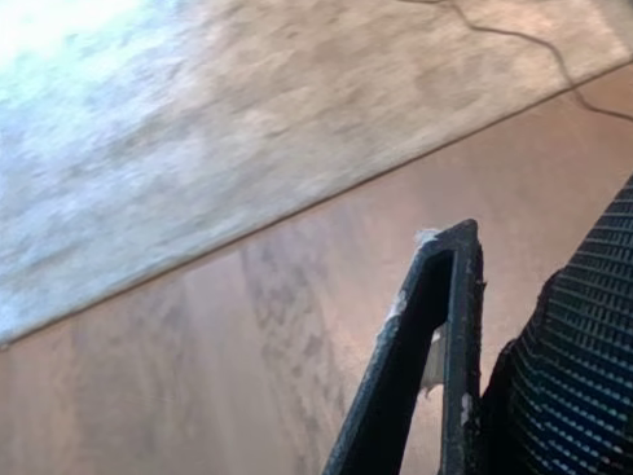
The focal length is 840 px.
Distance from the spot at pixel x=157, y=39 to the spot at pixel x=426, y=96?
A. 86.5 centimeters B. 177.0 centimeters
A
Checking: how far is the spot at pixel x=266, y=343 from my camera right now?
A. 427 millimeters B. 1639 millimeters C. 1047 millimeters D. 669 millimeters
B
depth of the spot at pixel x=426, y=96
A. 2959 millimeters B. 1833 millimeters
B
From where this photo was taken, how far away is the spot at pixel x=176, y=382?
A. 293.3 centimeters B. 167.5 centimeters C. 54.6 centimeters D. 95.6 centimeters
B
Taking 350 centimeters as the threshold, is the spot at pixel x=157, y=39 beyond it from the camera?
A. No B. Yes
A
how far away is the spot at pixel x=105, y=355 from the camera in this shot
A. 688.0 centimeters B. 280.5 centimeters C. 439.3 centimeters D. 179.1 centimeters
D
